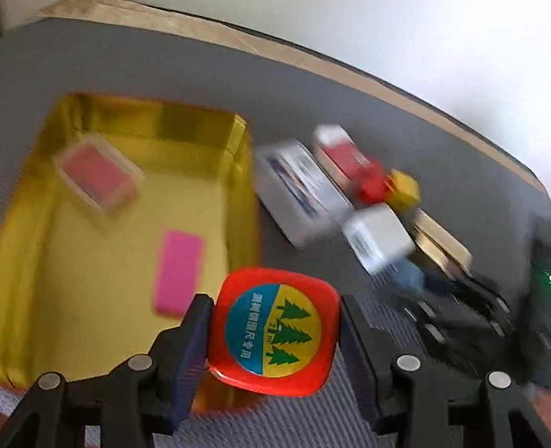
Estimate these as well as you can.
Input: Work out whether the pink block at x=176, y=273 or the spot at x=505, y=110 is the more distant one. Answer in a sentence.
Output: That would be the spot at x=505, y=110.
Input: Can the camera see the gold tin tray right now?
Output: yes
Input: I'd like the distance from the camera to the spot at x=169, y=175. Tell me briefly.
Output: Close to 10.6 inches.
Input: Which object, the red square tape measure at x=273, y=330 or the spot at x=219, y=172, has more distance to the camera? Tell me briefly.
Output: The spot at x=219, y=172.
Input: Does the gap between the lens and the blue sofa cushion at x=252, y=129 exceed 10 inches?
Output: I don't see the blue sofa cushion anywhere in the frame.
